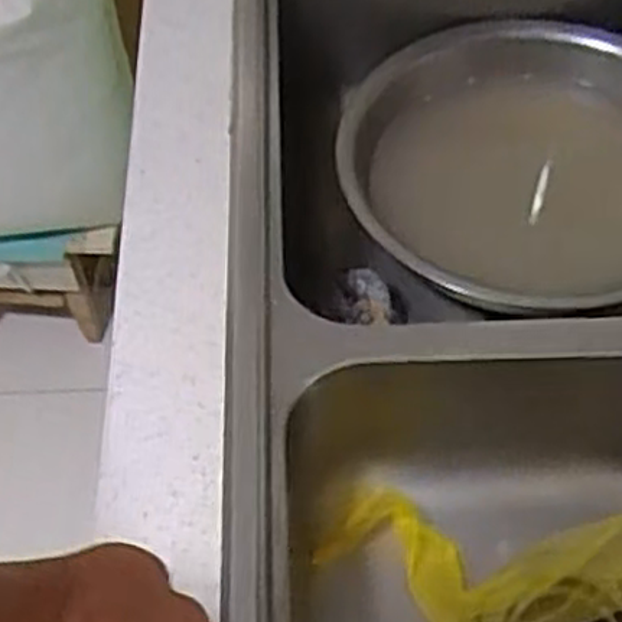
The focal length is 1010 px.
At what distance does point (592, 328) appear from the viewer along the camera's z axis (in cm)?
62.1

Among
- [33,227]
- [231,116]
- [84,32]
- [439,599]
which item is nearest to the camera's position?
[439,599]

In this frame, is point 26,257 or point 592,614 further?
point 26,257

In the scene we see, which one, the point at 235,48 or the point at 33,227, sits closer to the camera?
the point at 235,48

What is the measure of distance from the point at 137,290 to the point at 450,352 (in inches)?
8.04

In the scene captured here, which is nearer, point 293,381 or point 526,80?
point 293,381

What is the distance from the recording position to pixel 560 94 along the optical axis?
95.3 centimetres

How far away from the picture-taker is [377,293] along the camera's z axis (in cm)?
84.3

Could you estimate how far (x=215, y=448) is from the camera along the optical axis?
23.19 inches

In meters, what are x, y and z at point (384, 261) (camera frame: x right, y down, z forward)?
(0.059, -0.040, 0.834)

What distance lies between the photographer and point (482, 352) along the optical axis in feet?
2.054

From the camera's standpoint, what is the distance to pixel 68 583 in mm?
238

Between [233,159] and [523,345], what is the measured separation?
24.8cm

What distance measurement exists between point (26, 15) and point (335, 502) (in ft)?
2.395

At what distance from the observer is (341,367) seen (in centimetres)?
62.6

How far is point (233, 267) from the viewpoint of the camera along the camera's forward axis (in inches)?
26.30

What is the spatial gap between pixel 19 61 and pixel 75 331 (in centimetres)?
56.0

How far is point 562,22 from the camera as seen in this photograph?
0.945 metres

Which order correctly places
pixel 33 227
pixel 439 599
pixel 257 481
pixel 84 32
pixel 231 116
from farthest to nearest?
pixel 33 227
pixel 84 32
pixel 231 116
pixel 439 599
pixel 257 481

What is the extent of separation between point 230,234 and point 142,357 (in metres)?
0.111

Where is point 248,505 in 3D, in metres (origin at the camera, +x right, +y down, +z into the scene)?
(-0.034, 0.107, 0.551)

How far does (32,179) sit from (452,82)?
56.9cm

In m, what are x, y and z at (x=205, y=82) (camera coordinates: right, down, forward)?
(-0.083, -0.179, 0.796)
